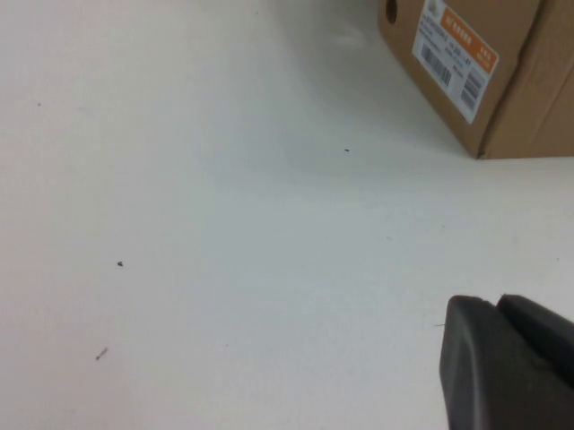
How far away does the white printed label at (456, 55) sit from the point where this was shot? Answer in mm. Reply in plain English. In camera coordinates, the white printed label at (456, 55) has a depth of 378 millimeters.
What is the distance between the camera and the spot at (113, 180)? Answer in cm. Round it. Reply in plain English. The depth of the spot at (113, 180) is 31 centimeters.
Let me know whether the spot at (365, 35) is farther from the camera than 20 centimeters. yes
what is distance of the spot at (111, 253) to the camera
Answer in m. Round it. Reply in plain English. The estimated depth of the spot at (111, 253) from the camera is 0.27 meters.
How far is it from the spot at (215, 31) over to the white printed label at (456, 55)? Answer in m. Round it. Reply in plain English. Measured in 3D, the distance from the spot at (215, 31) to the white printed label at (456, 55) is 0.20 meters.
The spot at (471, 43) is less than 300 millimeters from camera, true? no
